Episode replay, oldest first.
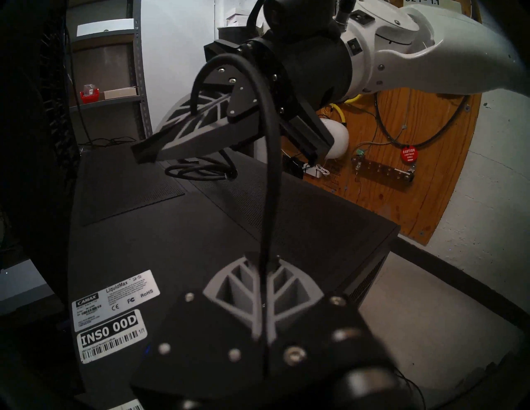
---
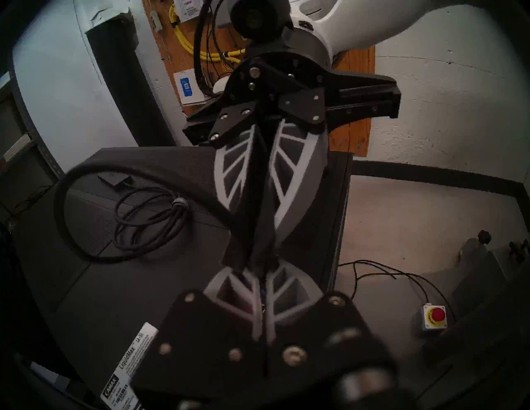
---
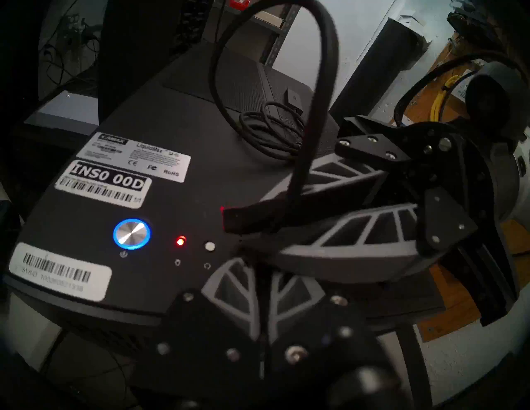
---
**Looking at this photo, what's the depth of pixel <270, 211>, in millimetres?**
78 mm

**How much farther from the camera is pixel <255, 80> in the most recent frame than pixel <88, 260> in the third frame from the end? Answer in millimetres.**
211 mm

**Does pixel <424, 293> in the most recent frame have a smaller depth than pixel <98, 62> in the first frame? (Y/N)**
Y

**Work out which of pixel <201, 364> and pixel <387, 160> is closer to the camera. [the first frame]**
Pixel <201, 364>

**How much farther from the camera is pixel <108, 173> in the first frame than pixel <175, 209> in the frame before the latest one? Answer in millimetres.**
137 mm

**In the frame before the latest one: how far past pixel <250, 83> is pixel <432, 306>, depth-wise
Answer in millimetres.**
407 mm

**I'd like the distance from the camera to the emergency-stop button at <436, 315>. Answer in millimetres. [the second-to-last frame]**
518 mm

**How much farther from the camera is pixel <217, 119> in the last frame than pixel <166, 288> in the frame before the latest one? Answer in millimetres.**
50 mm

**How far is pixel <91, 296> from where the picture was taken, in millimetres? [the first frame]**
135 mm

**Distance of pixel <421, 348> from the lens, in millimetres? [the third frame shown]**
780 mm

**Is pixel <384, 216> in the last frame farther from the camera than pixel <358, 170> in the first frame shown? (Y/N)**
N

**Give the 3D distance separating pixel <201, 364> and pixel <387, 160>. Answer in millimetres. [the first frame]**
1160 mm

